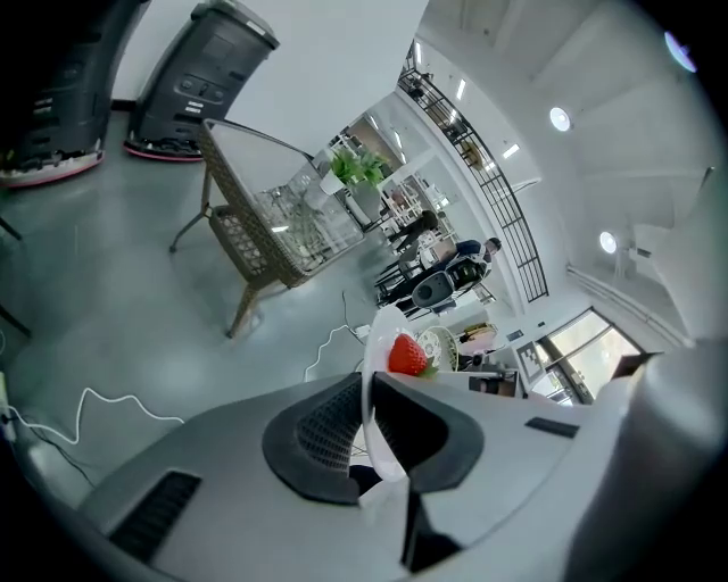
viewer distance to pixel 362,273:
2260 millimetres.
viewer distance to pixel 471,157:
3580 millimetres.
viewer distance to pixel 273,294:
1033 millimetres.
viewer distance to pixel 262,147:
488 millimetres.
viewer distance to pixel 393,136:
4031 millimetres.
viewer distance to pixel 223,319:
704 millimetres.
